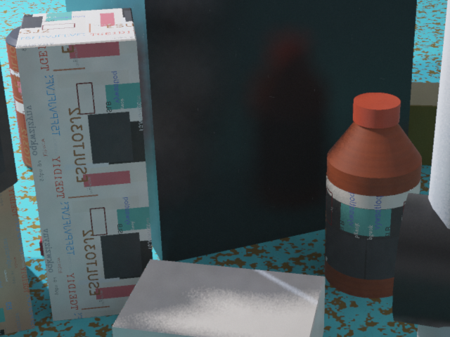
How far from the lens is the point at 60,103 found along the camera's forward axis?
0.53 m

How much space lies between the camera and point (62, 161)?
54.6 centimetres

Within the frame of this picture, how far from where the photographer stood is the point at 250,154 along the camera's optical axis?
64.4cm

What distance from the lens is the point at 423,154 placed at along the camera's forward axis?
0.79 m

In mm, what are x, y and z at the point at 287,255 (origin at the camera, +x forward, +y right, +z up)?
(663, 47, -64)

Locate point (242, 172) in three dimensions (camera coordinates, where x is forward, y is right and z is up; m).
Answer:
(0.648, 0.012, -0.003)

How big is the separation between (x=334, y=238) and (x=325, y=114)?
0.10 metres

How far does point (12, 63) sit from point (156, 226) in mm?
215

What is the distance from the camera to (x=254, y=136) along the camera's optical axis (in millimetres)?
639

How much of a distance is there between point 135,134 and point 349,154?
0.14 m

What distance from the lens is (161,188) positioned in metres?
0.63

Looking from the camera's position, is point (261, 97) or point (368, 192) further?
point (261, 97)

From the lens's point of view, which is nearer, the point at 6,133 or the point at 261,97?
the point at 6,133

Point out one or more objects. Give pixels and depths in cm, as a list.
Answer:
- bottle [368, 197]: 57.6 cm

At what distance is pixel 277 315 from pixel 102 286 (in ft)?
0.43

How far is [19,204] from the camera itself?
74.6 centimetres

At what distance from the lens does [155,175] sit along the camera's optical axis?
626 mm

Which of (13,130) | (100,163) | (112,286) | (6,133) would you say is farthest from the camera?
(13,130)
